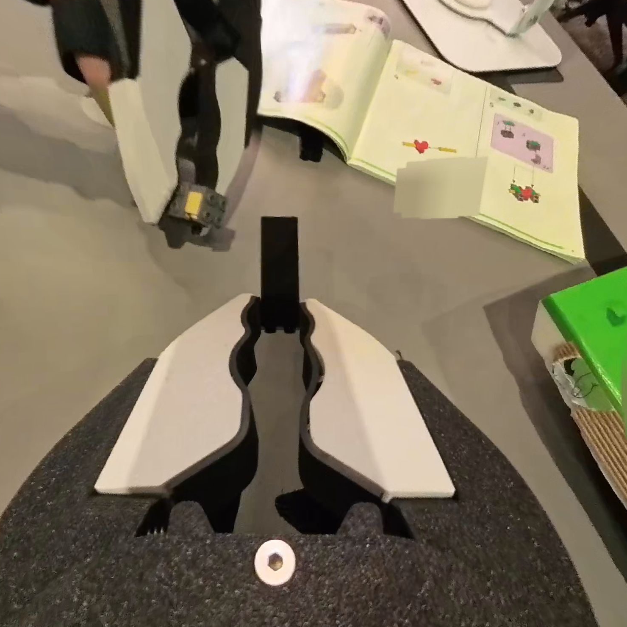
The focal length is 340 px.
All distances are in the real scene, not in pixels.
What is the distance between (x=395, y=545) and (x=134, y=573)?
38 mm

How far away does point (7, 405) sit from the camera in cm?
14.6

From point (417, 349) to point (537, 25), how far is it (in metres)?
0.453

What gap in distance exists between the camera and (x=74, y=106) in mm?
221

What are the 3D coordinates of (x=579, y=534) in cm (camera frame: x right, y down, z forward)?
(15.0, 12.7, 20.8)

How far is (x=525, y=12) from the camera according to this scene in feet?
1.266

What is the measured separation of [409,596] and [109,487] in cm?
5.2

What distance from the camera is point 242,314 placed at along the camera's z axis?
0.111 metres

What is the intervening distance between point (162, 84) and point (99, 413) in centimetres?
13.8

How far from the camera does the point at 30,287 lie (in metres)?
0.169

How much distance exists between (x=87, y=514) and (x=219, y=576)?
2.7 centimetres

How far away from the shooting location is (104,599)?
4.1 cm

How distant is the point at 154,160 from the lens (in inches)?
5.68

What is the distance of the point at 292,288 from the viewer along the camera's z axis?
0.466 ft

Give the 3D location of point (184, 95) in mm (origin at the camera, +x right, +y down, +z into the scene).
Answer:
(-73, -121, 189)

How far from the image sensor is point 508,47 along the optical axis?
1.309ft

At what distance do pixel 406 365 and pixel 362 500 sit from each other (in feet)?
0.132

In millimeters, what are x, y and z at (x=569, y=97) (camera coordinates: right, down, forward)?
(265, -226, 401)
